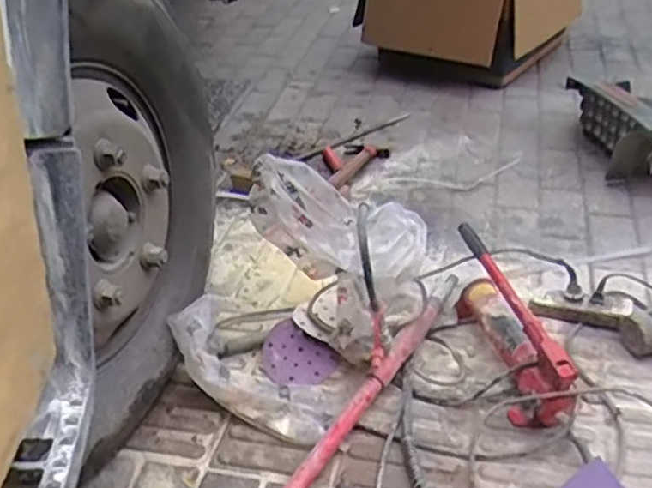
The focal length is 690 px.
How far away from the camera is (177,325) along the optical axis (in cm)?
114.6

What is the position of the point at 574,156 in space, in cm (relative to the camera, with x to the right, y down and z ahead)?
(62.2, -21.9, 171.8)

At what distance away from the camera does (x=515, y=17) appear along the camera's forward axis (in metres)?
2.123

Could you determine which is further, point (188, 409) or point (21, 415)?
point (188, 409)

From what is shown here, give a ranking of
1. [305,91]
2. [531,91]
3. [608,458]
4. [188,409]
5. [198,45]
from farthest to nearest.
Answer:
[198,45], [305,91], [531,91], [188,409], [608,458]

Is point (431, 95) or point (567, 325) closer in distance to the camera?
point (567, 325)

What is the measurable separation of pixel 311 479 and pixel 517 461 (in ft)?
1.007

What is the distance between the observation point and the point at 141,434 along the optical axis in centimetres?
113.7

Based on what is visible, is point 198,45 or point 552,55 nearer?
point 552,55

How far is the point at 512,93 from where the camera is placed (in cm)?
204.5

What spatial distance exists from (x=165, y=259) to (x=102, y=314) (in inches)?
6.55

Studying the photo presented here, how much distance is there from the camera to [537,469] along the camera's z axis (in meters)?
1.012

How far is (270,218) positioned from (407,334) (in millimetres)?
311

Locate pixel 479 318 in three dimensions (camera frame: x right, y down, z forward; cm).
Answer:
(27.7, 13.4, 123.4)

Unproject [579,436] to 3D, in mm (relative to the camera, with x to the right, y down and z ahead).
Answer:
(383, 292, 1039)

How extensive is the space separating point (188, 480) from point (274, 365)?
25.3cm

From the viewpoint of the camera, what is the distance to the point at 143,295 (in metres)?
1.098

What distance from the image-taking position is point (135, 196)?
106.8 centimetres

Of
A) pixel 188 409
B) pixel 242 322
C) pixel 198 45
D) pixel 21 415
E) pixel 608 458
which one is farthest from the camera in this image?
pixel 198 45

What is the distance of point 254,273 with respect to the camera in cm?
145.8

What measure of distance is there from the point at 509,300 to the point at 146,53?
699 millimetres

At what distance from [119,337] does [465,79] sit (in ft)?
4.718

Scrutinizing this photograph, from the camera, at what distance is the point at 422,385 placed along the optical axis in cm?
115.2
